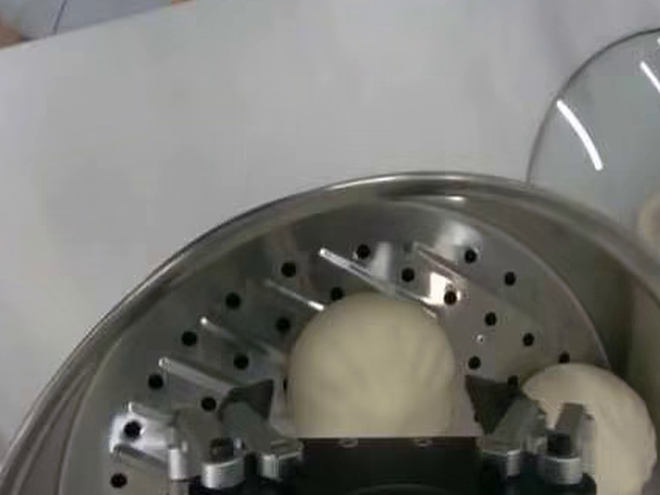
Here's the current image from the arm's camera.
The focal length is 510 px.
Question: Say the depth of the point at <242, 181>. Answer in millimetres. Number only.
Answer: 367

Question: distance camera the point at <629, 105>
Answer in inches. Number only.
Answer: 16.9

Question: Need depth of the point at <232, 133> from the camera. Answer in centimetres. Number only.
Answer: 36.5

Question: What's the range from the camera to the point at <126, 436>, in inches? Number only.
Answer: 9.0

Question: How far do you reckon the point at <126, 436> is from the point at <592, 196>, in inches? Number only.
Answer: 15.3

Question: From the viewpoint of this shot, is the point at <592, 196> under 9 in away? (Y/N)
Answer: N

